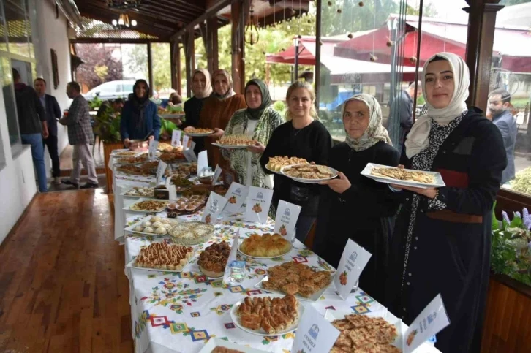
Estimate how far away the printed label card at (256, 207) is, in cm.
196.8
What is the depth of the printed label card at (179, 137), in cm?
368.4
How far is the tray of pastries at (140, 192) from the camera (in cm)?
247.9
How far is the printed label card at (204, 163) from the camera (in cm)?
282.4
